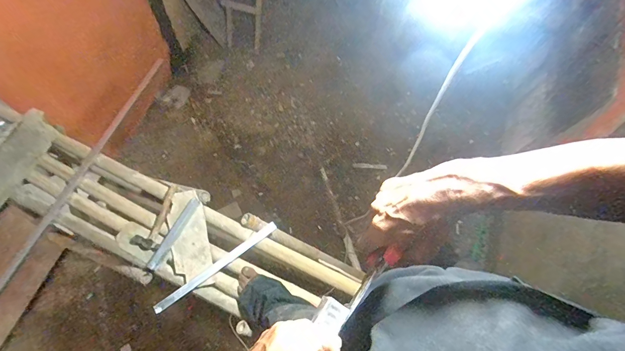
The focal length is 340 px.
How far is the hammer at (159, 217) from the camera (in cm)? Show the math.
Edge pixels: (176, 187), (142, 247)
True size across the line of sight ≈ 27.0 cm
Size in the image = √((176 − 142)² + (247 − 187)²) = 69 px
Depth = focal length × true size / size in the image = 340 × 27.0 / 69 = 133.0 cm
